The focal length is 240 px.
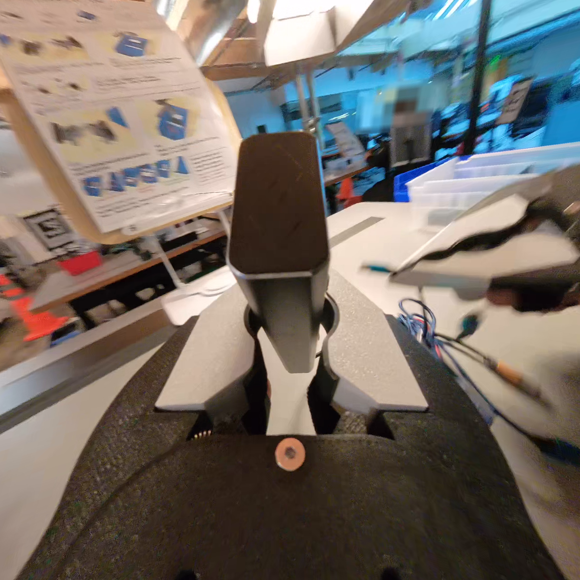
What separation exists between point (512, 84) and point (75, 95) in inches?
122.65

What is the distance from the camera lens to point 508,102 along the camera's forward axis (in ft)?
6.787

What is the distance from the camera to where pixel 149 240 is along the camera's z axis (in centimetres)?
174.6

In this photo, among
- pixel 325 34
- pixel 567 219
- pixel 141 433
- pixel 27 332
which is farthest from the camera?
pixel 27 332

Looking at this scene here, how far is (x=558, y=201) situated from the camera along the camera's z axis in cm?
15.3

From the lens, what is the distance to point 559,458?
161mm

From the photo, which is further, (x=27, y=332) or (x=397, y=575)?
(x=27, y=332)

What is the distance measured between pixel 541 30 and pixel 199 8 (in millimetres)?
5891

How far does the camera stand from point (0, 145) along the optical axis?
177.48 inches

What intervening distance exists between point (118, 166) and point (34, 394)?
373mm

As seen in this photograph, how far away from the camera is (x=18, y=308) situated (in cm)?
245.6

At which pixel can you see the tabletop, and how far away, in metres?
(370, 226), 0.615 metres

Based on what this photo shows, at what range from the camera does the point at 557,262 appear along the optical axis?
0.454 feet

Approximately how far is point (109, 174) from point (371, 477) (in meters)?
0.531

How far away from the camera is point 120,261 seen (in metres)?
1.609

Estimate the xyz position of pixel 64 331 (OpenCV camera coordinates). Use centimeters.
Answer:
(-160.6, 29.8, 173.5)

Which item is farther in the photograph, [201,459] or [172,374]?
[172,374]

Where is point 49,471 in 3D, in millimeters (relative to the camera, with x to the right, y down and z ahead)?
(-239, 180, 242)

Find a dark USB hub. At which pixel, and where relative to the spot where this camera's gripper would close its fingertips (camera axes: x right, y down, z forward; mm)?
[277, 203], offset (-3, -6, -92)
